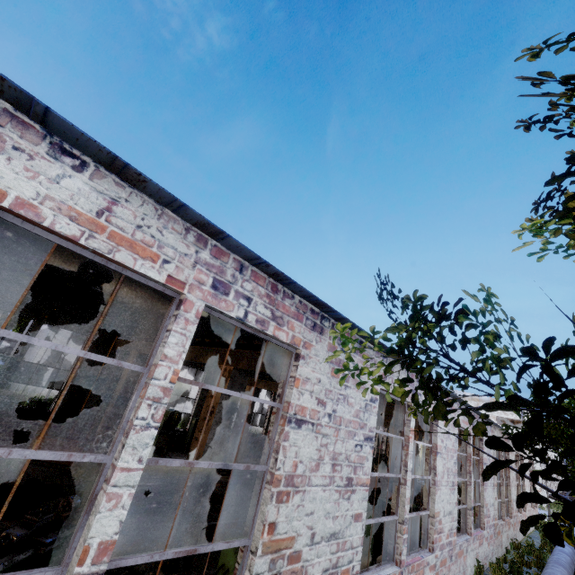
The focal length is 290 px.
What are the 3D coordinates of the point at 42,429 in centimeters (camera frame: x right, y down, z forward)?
(-870, 503, 1022)

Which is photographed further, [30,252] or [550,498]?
[550,498]

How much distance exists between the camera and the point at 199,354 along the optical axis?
8094 mm

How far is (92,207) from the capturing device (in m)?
2.47

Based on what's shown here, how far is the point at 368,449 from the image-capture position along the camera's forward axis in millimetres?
5324

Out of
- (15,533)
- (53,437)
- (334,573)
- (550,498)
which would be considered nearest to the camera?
(15,533)

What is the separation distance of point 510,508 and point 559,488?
1837 centimetres

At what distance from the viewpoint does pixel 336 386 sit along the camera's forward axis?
188 inches

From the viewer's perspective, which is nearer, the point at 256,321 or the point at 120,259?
the point at 120,259

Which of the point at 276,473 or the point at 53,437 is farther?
the point at 53,437

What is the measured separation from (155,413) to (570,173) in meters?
4.05

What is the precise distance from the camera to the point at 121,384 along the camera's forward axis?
1057 cm

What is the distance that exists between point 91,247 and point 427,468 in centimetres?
931

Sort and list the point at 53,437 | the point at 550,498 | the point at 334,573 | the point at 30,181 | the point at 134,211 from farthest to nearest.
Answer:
the point at 550,498, the point at 53,437, the point at 334,573, the point at 134,211, the point at 30,181

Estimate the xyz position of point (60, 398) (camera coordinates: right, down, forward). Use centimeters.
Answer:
(-925, 453, 1173)

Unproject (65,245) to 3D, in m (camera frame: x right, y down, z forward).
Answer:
(-1.86, -0.35, 2.41)

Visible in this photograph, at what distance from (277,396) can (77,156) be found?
3.59m

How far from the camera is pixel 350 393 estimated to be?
507 centimetres

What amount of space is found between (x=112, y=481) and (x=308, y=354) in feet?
8.88

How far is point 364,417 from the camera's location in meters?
5.32

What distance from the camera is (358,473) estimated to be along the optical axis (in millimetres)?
5016

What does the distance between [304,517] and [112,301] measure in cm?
525

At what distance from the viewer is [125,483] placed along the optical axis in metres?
2.45
